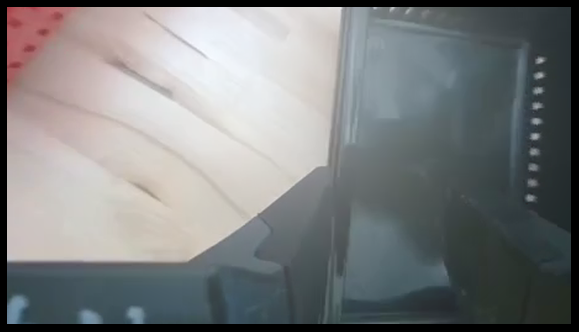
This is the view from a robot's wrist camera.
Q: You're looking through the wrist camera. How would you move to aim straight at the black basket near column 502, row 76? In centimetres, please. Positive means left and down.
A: -5.4, -1.4
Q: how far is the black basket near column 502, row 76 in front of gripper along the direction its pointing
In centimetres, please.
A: 6.5
